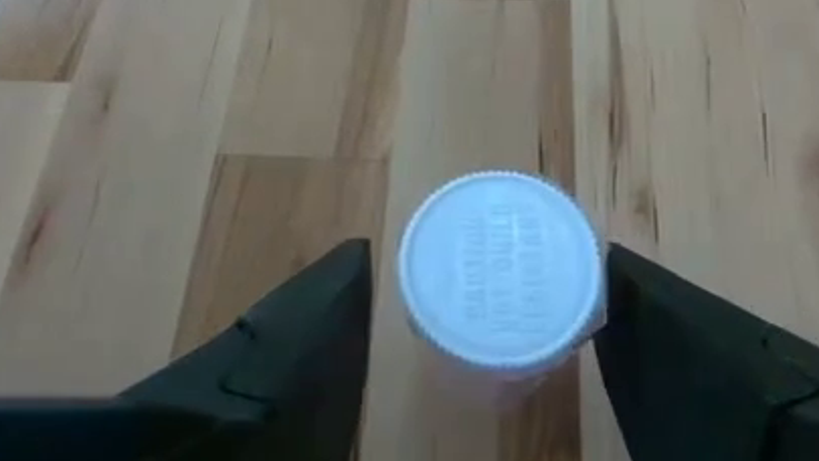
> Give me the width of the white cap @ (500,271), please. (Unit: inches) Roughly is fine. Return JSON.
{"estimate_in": 1}
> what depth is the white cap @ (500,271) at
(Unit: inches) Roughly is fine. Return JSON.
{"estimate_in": 3}
